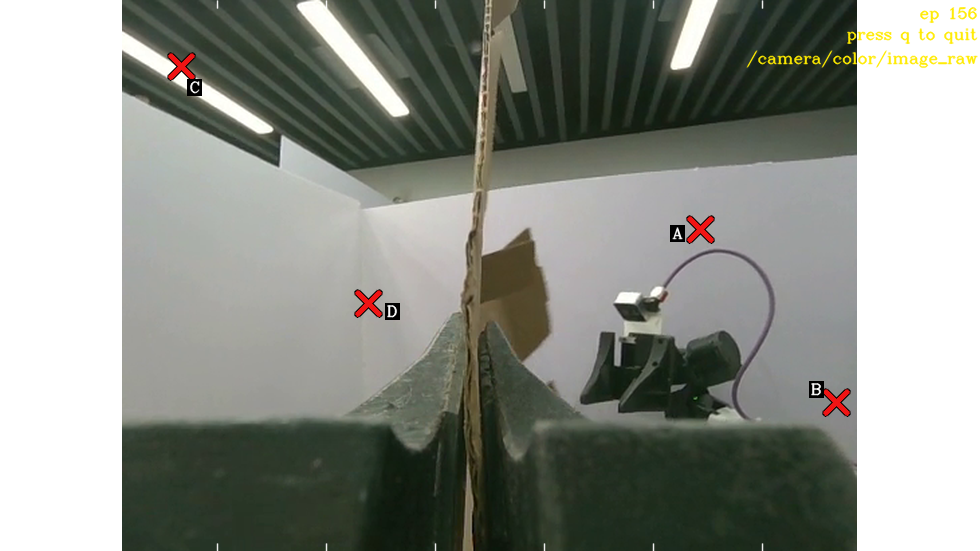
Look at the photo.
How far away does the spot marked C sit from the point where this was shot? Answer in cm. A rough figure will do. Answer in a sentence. I'd say 264 cm.
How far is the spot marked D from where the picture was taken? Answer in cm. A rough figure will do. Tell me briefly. Looks like 107 cm.
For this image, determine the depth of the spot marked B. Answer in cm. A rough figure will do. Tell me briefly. Roughly 88 cm from the viewpoint.
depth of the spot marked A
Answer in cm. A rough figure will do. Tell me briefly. 94 cm or so.
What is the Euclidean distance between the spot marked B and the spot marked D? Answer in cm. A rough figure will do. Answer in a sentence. They're about 86 cm apart.
